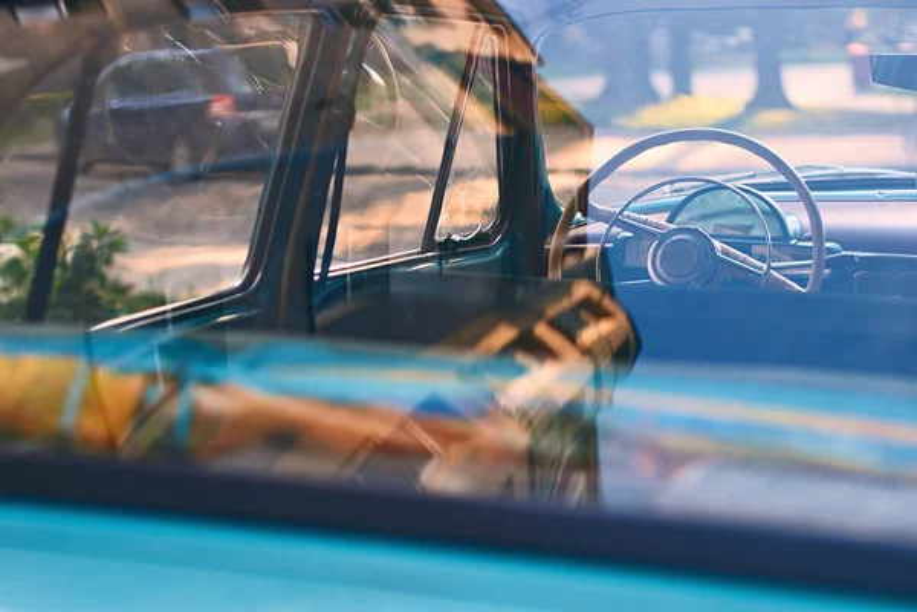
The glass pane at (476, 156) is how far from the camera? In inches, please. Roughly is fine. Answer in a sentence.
From the lens, the glass pane at (476, 156) is about 110 inches away.
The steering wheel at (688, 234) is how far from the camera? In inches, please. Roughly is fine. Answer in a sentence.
From the lens, the steering wheel at (688, 234) is about 99 inches away.
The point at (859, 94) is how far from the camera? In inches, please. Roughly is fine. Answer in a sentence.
From the lens, the point at (859, 94) is about 83 inches away.
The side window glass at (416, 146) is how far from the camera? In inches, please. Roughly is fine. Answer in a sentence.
From the lens, the side window glass at (416, 146) is about 110 inches away.
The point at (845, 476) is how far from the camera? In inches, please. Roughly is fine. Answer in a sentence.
From the lens, the point at (845, 476) is about 70 inches away.
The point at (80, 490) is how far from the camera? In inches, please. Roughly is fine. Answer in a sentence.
From the lens, the point at (80, 490) is about 73 inches away.
